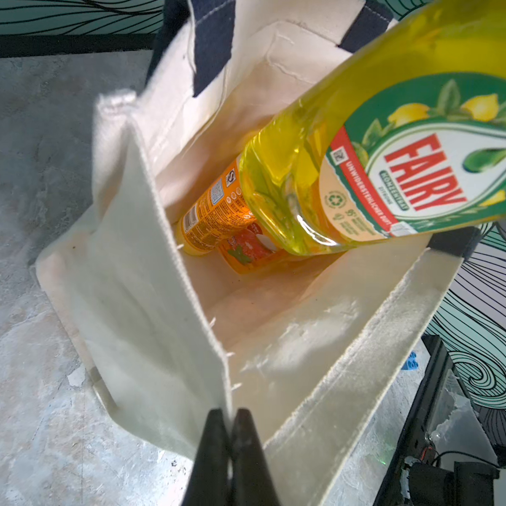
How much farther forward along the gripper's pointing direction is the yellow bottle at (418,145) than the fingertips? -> 0.059 m
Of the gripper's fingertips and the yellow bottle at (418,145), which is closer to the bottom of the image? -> The gripper's fingertips
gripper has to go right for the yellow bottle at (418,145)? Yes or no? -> Yes
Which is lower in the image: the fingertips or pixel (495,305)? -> The fingertips
